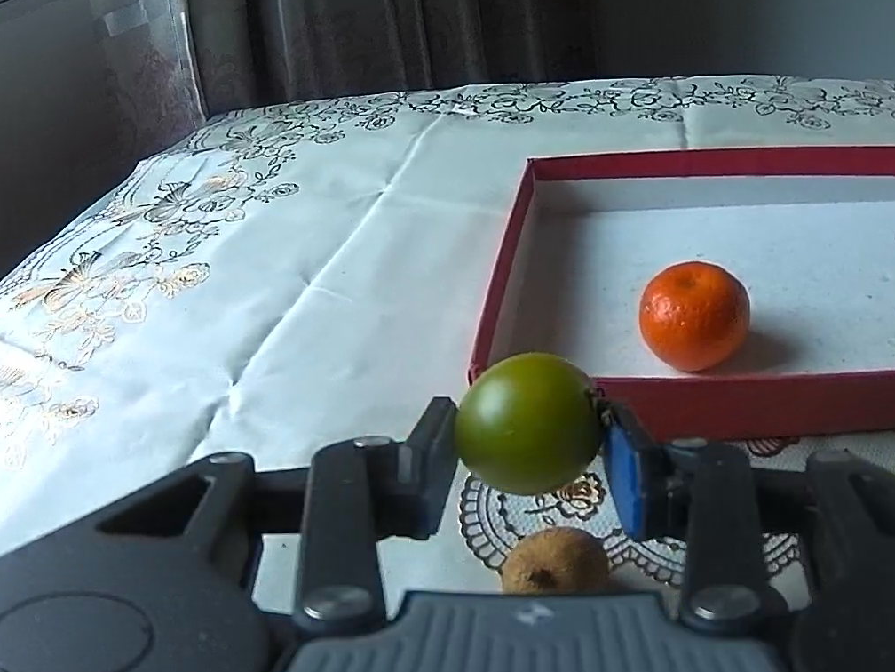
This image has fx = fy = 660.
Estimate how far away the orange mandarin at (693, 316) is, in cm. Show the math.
Physical span ≈ 4.4 cm
Edges: (638, 314), (749, 319)
Span in pixels = √((749 - 638)² + (319 - 314)²) = 111 px
Depth = focal length · physical span / span in pixels = 660 · 4.4 / 111 = 26.2 cm
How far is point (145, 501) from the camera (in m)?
0.079
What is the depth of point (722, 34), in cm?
115.2
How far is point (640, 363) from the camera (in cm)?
26.4
